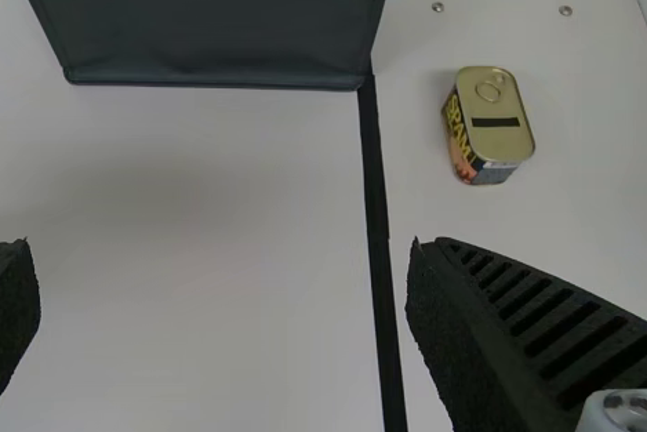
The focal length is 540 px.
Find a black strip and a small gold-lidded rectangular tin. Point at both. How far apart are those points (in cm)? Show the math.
Black strip: pixel (373, 158), depth: about 50.0 cm
Small gold-lidded rectangular tin: pixel (486, 118), depth: about 46.7 cm
Difference across the image: about 9.7 cm
Depth difference = 50.0 - 46.7 = 3.3 cm
Straight-line distance = sqrt(difference across the image^2 + depth difference^2) = sqrt(9.7^2 + 3.3^2) = 10.2 cm
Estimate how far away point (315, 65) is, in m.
0.504
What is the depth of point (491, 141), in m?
0.456
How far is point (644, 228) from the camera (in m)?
0.477
